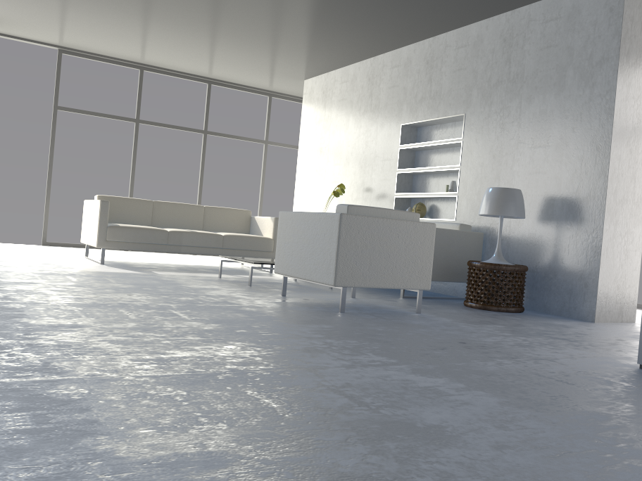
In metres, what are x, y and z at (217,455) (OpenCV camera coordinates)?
(-0.21, 0.43, 1.25)

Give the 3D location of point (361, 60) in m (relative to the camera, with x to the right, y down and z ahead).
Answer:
(0.47, -2.09, 7.21)

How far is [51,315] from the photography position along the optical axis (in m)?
2.73

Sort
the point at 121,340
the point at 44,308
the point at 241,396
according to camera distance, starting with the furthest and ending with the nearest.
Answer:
the point at 44,308 → the point at 121,340 → the point at 241,396

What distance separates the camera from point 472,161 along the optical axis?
5.61m

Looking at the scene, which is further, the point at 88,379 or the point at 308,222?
the point at 308,222

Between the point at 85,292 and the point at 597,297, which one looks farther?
the point at 597,297

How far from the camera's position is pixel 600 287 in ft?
14.7

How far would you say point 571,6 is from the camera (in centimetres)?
482

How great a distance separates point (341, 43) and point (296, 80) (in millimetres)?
1873

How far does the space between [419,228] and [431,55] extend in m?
2.86

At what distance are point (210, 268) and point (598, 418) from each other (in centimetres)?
505

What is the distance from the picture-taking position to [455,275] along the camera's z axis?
5247 mm

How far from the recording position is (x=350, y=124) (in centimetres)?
736

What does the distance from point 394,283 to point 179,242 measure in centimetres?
283

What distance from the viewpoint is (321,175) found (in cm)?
785

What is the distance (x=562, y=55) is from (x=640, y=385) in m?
3.25

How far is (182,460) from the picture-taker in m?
1.21

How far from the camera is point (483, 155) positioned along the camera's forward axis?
5503mm

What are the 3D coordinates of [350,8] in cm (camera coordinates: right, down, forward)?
(27, -208, 561)

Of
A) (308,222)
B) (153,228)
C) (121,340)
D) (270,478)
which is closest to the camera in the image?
(270,478)

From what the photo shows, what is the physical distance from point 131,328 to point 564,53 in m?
3.94

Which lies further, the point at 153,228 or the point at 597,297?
the point at 153,228
